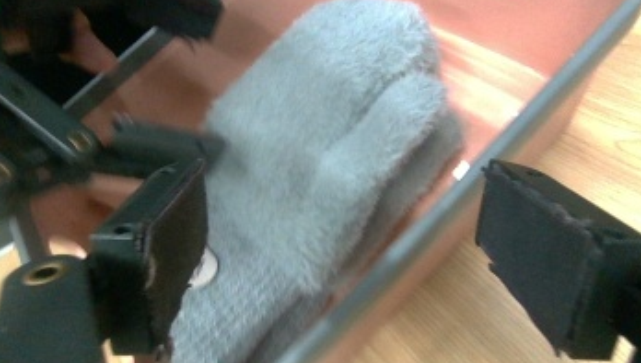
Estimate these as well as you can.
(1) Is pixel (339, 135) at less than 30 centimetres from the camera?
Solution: Yes.
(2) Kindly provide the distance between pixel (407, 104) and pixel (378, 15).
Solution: About 6.2 centimetres.
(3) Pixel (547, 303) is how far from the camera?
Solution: About 7.9 centimetres.
